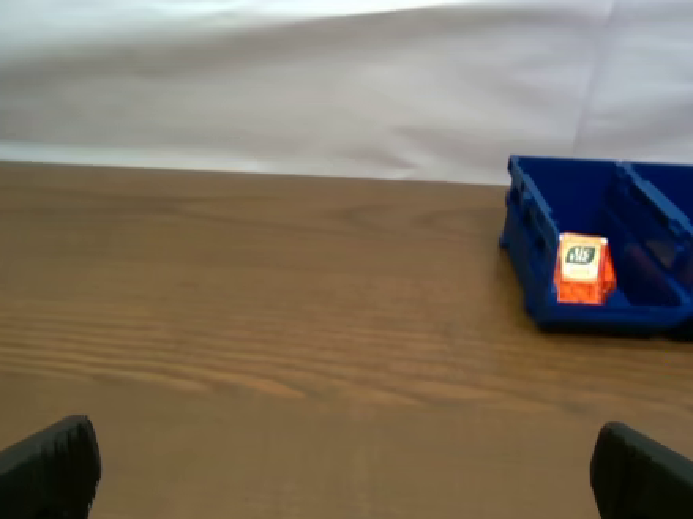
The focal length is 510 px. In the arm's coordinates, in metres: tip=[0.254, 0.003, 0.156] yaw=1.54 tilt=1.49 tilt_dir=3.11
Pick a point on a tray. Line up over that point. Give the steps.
Tray: pixel (534, 262)
Where the gripper would land: below the picture
Offset right in the picture ≈ 0.138 m
Offset up in the picture ≈ 0.275 m
Picture right, in the arm's axes = (cos(yaw), sin(yaw)) = (cos(1.54), sin(1.54)) = (0.031, 1.000)
Picture up, in the arm's axes = (-sin(yaw), cos(yaw)) = (-1.000, 0.031)
Move = offset right × picture right + offset up × picture up = 0.138 × (0.031, 1.000) + 0.275 × (-1.000, 0.031) = (-0.271, 0.147) m
Target = tip + move = (0.254, 0.003) + (-0.271, 0.147) = (-0.017, 0.150) m
Distance to move = √((-0.271)² + 0.147²) = 0.308 m
Already lined up (within 0.02 m)? 0.308 ≥ 0.02, so no
